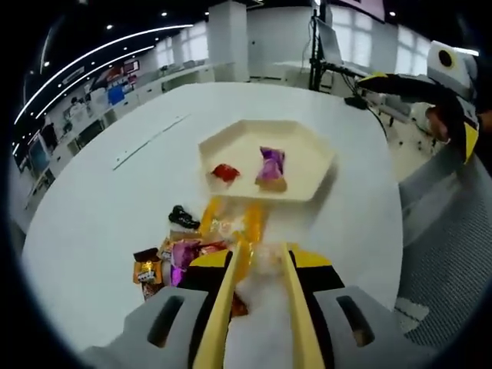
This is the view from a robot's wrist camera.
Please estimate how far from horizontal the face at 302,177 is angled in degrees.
around 1 deg
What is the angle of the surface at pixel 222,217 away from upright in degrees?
around 84 deg
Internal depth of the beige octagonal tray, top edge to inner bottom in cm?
around 2.8 cm
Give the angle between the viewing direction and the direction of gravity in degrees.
around 44 deg
